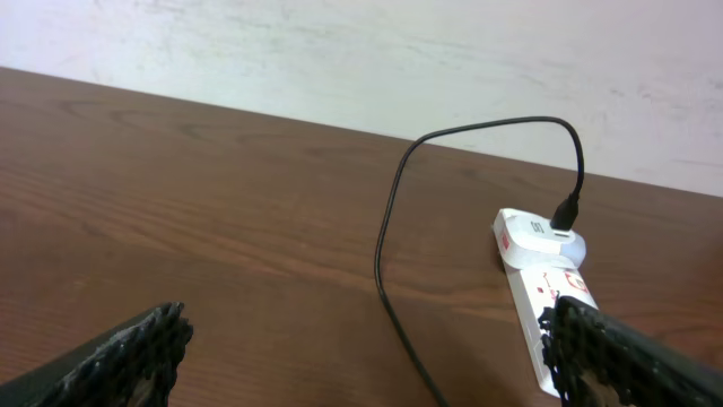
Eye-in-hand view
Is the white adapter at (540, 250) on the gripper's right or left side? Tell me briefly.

The white adapter lies to the gripper's right.

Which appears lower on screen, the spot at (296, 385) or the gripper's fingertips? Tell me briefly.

The spot at (296, 385) is lower in the photo.

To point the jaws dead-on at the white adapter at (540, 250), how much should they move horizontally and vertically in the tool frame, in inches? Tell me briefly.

Shift 6.2 inches to the right and 3.9 inches down.

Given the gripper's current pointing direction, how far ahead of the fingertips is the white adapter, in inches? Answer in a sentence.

The fingertips would come level with the white adapter after a forward move of 7.9 inches.

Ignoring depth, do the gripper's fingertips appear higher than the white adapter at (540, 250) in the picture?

No.

